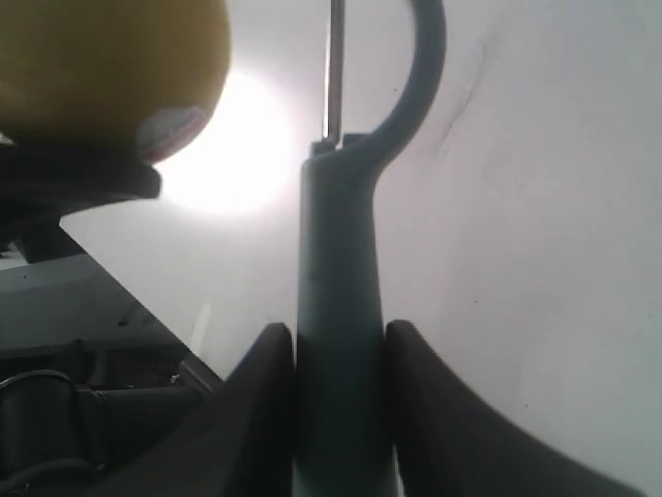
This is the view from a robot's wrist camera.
### Estimate depth: the peeler @ <336, 260>. Report lengths in inches.
4.3

### Length of the straight line joining the point at <510, 478> and the peeler @ <336, 260>, in inches?
2.3

### Find the depth of the point at <265, 120>. Report lengths in inches.
18.7

### Can you tell how far the point at <510, 478> is from the camera, in inches?
2.3

### distance from camera to the point at <274, 141>, in inches?
18.0

